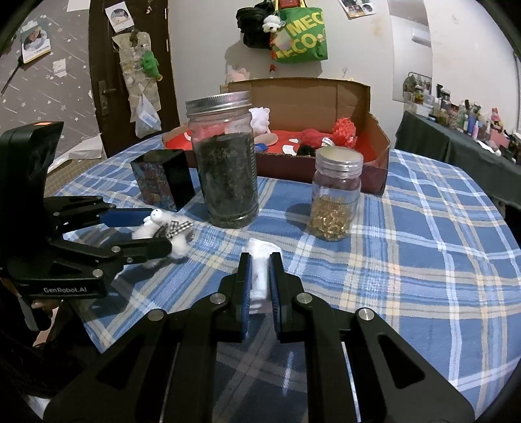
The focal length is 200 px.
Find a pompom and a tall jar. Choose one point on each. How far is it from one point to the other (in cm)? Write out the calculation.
Pompom: at (344, 129), depth ≈ 34.4 cm
Tall jar: at (219, 122), depth ≈ 14.3 cm
Offset in the image plane ≈ 21.3 cm
Depth offset = 34.4 - 14.3 = 20.1 cm
Distance = sqrt(offset in the image plane^2 + depth offset^2) = sqrt(21.3^2 + 20.1^2) = 29.3 cm
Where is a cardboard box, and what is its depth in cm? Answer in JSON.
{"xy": [299, 103], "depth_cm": 43.1}
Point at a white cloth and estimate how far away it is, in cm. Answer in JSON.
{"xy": [259, 250], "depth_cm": 12.7}
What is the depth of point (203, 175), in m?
0.175
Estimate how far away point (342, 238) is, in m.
0.176
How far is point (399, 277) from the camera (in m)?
0.130
